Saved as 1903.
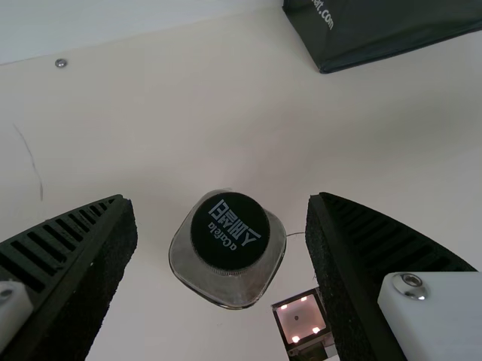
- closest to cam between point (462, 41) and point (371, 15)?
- point (371, 15)
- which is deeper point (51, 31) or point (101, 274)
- point (51, 31)
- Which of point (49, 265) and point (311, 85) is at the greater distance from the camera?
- point (311, 85)
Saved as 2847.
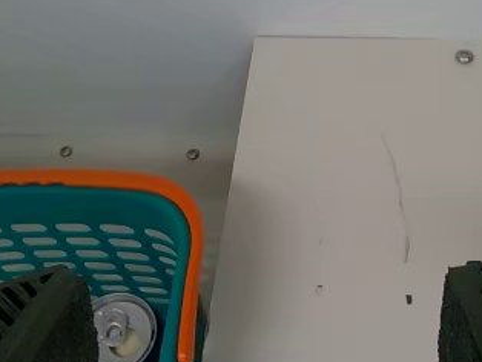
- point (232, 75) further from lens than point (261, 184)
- yep
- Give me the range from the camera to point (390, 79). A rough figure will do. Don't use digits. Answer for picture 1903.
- thirty-nine centimetres
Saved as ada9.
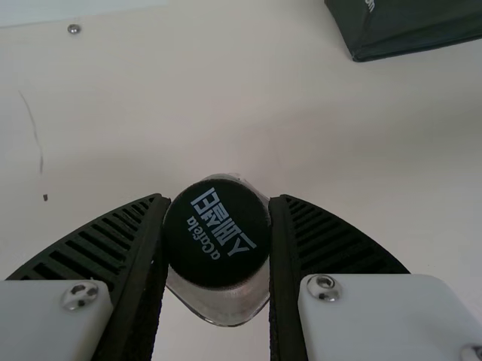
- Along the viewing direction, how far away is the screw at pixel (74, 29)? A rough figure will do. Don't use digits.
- thirty-four centimetres
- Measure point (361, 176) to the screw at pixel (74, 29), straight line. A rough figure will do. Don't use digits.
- thirty-seven centimetres
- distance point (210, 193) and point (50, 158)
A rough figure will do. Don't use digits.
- twenty-six centimetres
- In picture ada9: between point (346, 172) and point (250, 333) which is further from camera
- point (346, 172)
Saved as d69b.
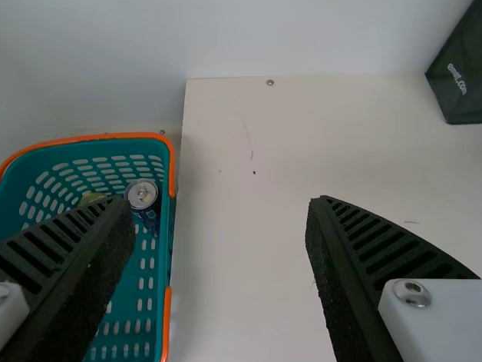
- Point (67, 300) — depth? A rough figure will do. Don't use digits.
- seven centimetres
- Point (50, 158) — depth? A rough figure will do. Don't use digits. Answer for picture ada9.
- twenty-nine centimetres
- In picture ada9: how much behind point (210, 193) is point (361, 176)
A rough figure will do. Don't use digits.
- twenty centimetres
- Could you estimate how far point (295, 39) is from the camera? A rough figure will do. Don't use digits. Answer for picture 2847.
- fifty centimetres
